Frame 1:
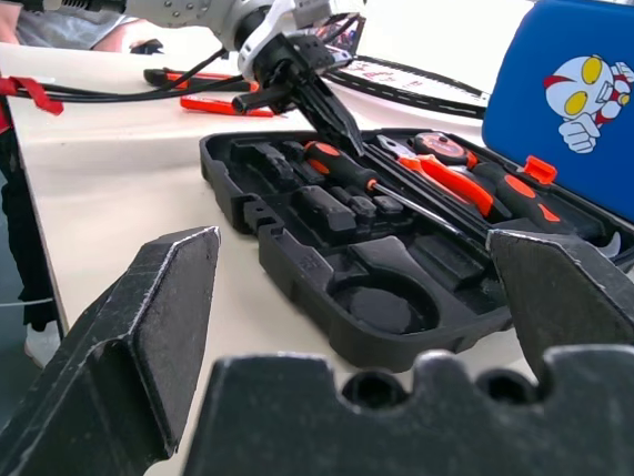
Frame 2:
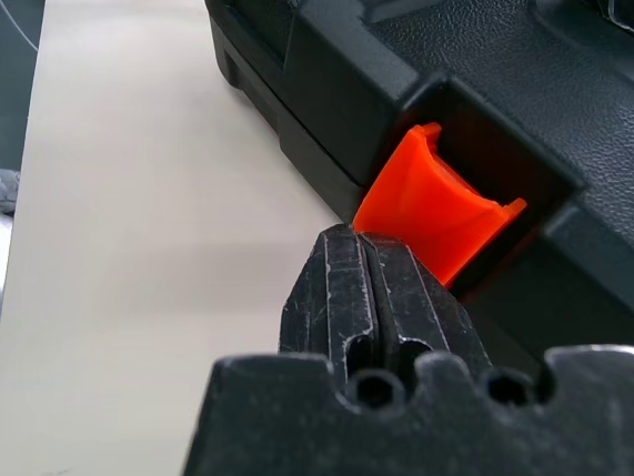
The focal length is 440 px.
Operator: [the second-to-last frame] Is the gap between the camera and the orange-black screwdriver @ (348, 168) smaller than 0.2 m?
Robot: no
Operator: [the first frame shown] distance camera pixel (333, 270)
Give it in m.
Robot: 0.230 m
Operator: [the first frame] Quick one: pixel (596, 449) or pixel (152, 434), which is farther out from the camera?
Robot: pixel (152, 434)
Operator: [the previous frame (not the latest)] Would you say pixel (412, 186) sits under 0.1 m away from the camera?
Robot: no
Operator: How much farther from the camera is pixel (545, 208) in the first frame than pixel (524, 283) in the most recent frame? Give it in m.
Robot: 0.241 m
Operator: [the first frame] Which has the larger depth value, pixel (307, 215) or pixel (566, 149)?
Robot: pixel (566, 149)
